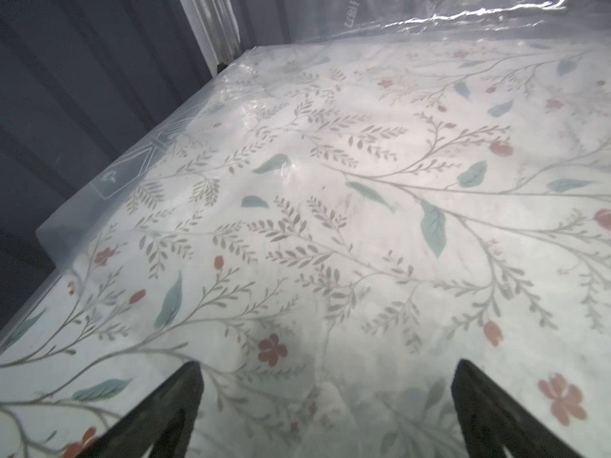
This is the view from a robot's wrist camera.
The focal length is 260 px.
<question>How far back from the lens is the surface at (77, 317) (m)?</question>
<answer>~0.165 m.</answer>
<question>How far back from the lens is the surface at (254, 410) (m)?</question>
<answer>~0.119 m.</answer>
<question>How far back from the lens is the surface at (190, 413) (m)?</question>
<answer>~0.093 m.</answer>
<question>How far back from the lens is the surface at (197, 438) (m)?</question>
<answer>~0.117 m.</answer>
